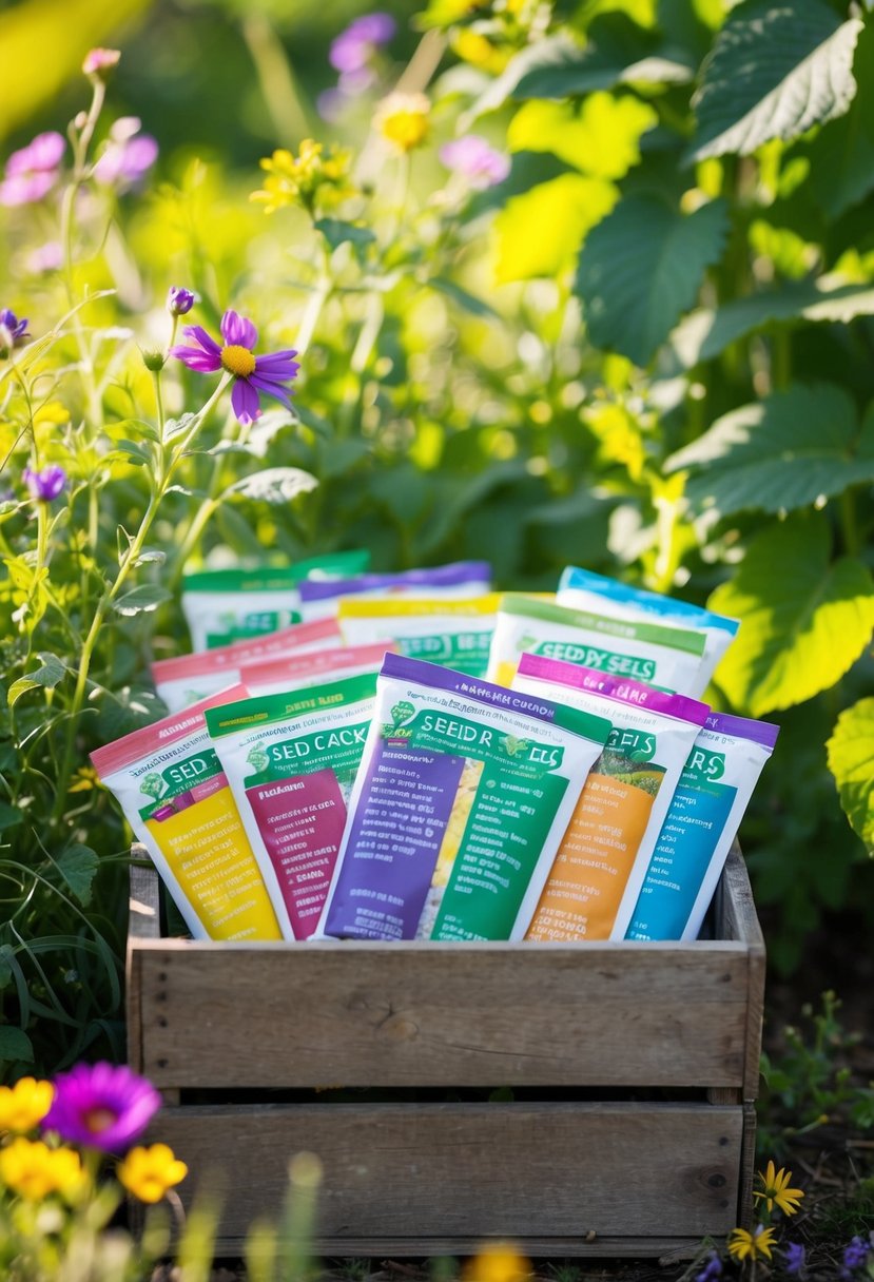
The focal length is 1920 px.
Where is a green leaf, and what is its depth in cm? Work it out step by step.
Pixel: (646, 271)
Endpoints: (595, 345), (714, 200)
Apparent span = √((714 - 595)² + (345 - 200)²) = 188 px
True span ≈ 11.2 cm
Distance = focal length · true span / apparent span = 1920 · 11.2 / 188 = 114.4 cm
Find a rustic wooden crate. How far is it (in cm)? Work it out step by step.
Pixel: (460, 1028)
Endpoints: (132, 1060), (753, 1100)
Apparent span = √((753 - 132)² + (1100 - 1060)²) = 622 px
True span ≈ 28.8 cm
Distance = focal length · true span / apparent span = 1920 · 28.8 / 622 = 88.9 cm
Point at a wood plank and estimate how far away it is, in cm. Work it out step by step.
Pixel: (440, 1013)
Endpoints: (142, 1013), (742, 1018)
Apparent span = √((742 - 142)² + (1018 - 1013)²) = 600 px
True span ≈ 27.4 cm
Distance = focal length · true span / apparent span = 1920 · 27.4 / 600 = 87.7 cm
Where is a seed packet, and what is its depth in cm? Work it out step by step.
Pixel: (457, 808)
Endpoints: (380, 938), (521, 695)
Apparent span = √((521 - 380)² + (938 - 695)²) = 281 px
True span ≈ 13.6 cm
Distance = focal length · true span / apparent span = 1920 · 13.6 / 281 = 92.9 cm
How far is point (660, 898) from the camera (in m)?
0.932
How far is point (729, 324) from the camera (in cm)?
115.9
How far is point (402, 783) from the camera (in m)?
0.930
